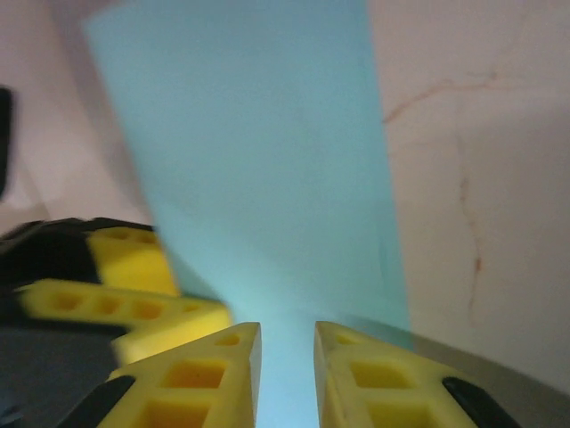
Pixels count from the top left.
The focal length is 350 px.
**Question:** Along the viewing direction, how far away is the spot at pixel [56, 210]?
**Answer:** 51.7 centimetres

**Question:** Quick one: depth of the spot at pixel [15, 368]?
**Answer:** 9.1 centimetres

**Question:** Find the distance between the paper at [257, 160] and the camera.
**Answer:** 10.3 centimetres

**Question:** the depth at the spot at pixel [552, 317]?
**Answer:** 6.2 centimetres

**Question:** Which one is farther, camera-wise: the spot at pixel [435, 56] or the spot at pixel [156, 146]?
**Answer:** the spot at pixel [156, 146]

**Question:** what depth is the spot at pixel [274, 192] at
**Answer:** 10.3 centimetres

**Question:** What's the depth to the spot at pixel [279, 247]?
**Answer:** 11.1 centimetres

